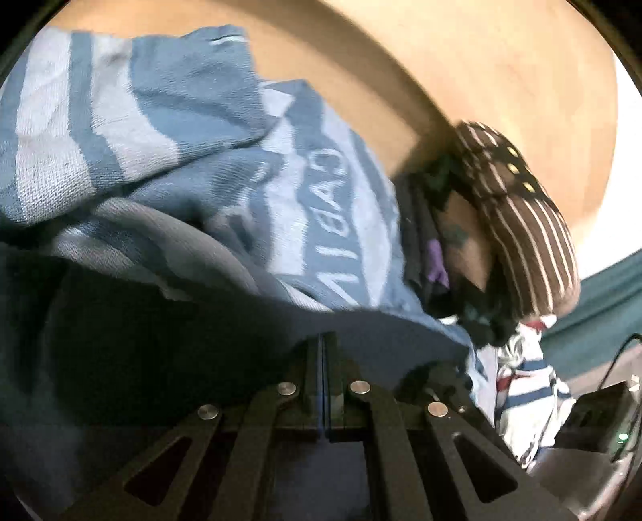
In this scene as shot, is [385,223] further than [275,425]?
Yes

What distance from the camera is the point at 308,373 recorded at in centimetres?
9.2

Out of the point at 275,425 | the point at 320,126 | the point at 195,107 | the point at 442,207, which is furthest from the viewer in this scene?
the point at 442,207

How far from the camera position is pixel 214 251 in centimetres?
11.1

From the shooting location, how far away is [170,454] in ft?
0.160

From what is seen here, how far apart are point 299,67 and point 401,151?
0.162 m

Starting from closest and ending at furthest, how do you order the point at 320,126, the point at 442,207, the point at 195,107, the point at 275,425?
the point at 275,425, the point at 195,107, the point at 320,126, the point at 442,207

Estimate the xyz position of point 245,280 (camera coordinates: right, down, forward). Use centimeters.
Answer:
(-3.6, 0.3, 11.9)

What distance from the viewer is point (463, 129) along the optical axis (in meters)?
0.211

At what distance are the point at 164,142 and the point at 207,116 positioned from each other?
3.5cm

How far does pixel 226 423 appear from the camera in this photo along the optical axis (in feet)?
0.221

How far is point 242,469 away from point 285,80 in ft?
0.868

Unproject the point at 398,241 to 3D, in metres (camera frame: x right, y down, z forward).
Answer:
(0.081, -0.034, 0.239)

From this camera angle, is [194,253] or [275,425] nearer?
[275,425]

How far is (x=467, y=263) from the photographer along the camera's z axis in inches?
8.57

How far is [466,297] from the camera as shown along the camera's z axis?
0.718 ft

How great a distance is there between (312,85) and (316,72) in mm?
15

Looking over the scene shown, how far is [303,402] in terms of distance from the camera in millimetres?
79

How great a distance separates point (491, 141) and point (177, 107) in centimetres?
30.4

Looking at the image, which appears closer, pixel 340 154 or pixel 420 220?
pixel 340 154

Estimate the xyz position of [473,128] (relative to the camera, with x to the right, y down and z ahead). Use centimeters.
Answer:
(18.1, -16.9, 20.7)

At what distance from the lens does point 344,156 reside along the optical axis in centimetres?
20.8
